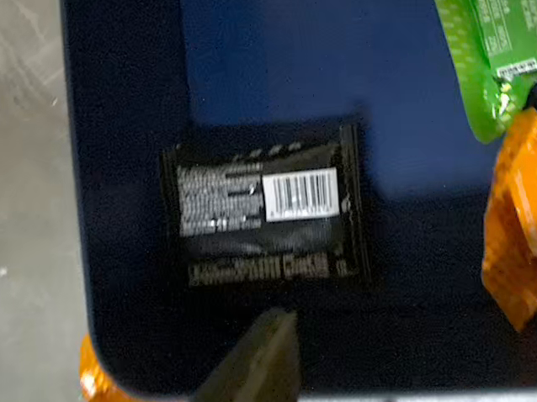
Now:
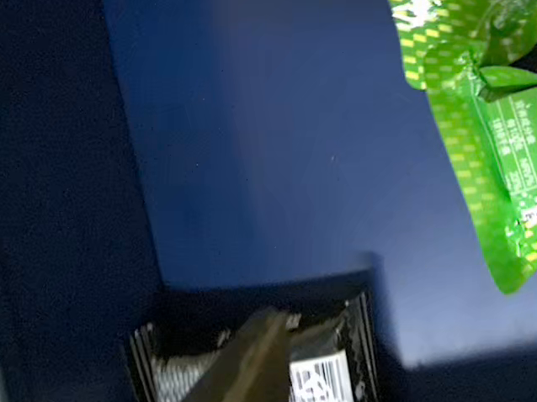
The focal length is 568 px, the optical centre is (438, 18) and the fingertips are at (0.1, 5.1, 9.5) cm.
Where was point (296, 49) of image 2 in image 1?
out of view
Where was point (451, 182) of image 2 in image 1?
[442, 45]
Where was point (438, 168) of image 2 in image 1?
[432, 33]
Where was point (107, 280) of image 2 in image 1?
[152, 110]
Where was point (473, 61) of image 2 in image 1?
out of view
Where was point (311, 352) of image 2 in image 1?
[308, 166]
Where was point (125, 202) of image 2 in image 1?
[171, 46]
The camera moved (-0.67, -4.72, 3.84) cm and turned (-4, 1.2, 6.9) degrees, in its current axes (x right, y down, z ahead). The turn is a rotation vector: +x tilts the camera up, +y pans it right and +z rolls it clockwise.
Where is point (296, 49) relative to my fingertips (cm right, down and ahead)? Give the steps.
Same point in image 1: out of view, so can't triangulate
Depth by eye ≈ 17.8 cm
Right of the camera = (x − centre x) × depth ÷ focal length = (296 − 438) × 17.8 ÷ 568 = -4.5 cm
Down from the camera = (y − centre y) × depth ÷ focal length = (49 − 18) × 17.8 ÷ 568 = 1.0 cm
Offset = (right, down, depth) − fingertips = (-4.5, 1.0, 17.8) − (0.1, 5.1, 9.5) = (-4.6, -4.1, 8.3) cm
Would closing now pinch that exact spot? no
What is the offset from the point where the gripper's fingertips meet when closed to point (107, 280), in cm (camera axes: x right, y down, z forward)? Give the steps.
Same point in image 1: (152, 110)
Lens distortion: small
With the camera's turn undone = (152, 110) rotated by (4, -1.2, -6.9) degrees = (151, 105)
Parallax in y = 105 − 280 = -175 px
Pixels from centre = 105 − 18 = 87 px
Depth = (focal length × move down − pixels from centre × move ahead) ÷ parallax = (568 × (-4.72) − 87 × 3.84) ÷ (-175) = (-2680.96 − 334.08) ÷ (-175) = -3015.04 ÷ (-175) = 17.2 cm
Right of the camera ≈ -10.1 cm
Down from the camera ≈ 7.4 cm
Offset = (right, down, depth) − fingertips = (-10.1, 7.4, 17.2) − (0.1, 5.1, 9.5) = (-10.2, 2.3, 7.7) cm
Would closing now pinch that exact spot? no
